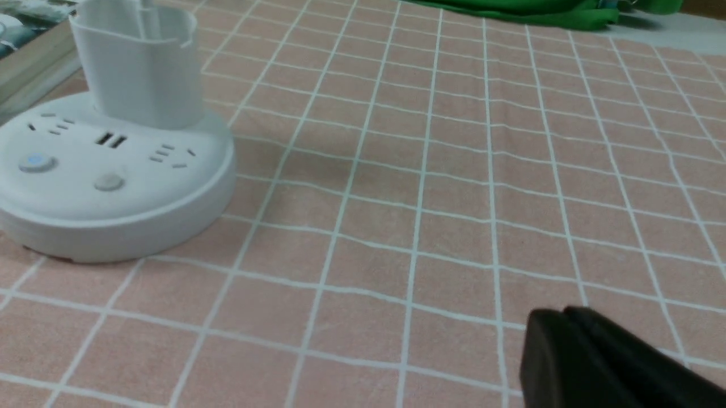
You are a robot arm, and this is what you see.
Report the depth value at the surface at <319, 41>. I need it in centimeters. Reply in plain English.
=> In this image, the depth of the surface at <319, 41> is roughly 50.2 centimeters.
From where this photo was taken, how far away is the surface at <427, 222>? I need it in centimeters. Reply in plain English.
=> The surface at <427, 222> sits 32.8 centimeters from the camera.
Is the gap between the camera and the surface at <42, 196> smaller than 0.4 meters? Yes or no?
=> Yes
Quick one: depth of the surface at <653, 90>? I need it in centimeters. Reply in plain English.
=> Measured from the camera, the surface at <653, 90> is 51.3 centimeters away.
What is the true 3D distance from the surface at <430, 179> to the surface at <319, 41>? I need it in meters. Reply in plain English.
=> The surface at <430, 179> and the surface at <319, 41> are 0.221 meters apart.
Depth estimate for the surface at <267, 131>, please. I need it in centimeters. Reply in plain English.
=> In camera coordinates, the surface at <267, 131> has a depth of 38.0 centimeters.
